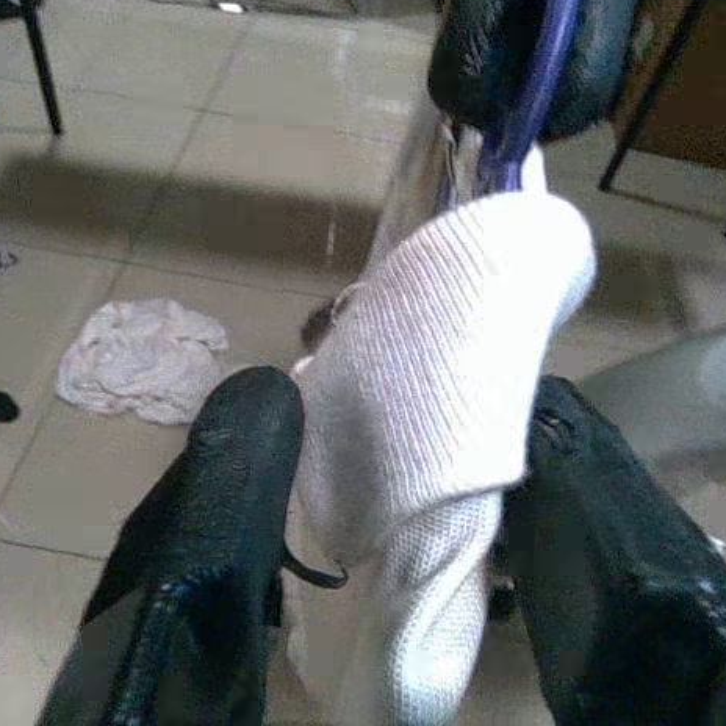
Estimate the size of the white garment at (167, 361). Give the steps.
Physical span ≈ 23.4 cm
Edges: (72, 345), (221, 371)
Span in pixels = √((221 − 72)² + (371 − 345)²) = 151 px
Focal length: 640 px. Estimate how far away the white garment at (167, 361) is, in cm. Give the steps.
Distance = focal length × physical span ÷ span in pixels = 640 × 23.4 ÷ 151 = 99.2 cm
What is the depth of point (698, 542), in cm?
6.3
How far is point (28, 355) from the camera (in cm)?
99.3
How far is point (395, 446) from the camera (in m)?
0.08
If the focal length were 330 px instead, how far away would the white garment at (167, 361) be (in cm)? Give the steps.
Distance = focal length × physical span ÷ span in pixels = 330 × 23.4 ÷ 151 = 51.1 cm
